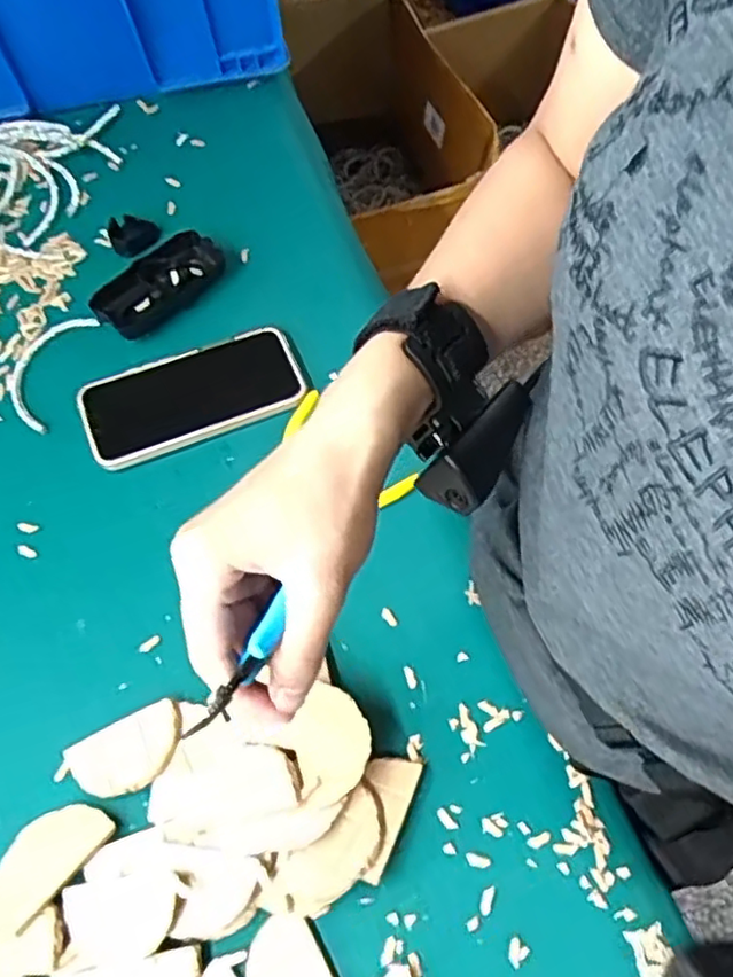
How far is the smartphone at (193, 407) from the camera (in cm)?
57.2
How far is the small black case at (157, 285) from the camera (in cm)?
61.2
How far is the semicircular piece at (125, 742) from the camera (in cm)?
45.4
